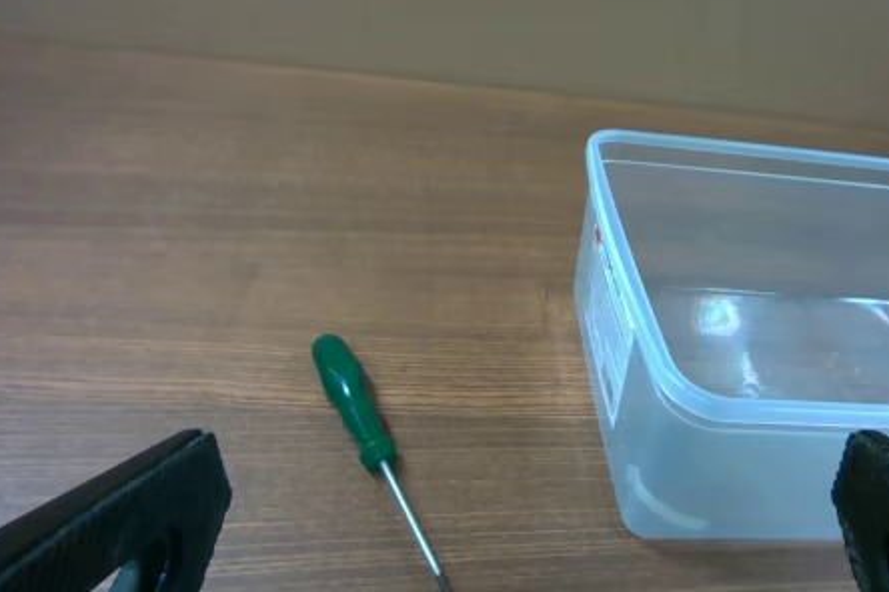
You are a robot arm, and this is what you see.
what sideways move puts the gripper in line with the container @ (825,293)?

right 178 millimetres

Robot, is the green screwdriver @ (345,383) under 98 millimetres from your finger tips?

nope

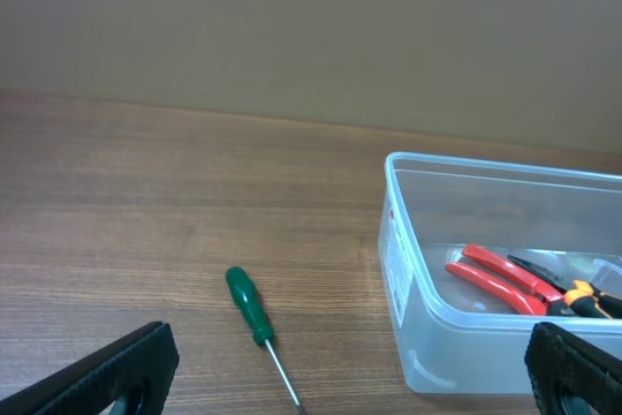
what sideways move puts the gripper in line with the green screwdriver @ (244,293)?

left 85 millimetres

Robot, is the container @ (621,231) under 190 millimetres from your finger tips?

nope

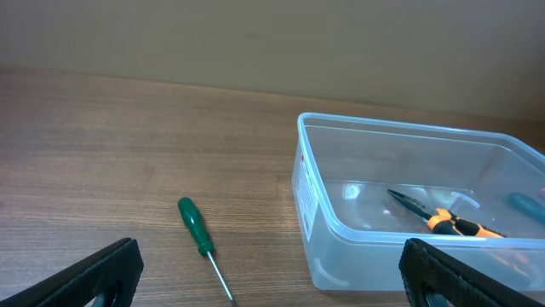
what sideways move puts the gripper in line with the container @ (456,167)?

right 267 millimetres

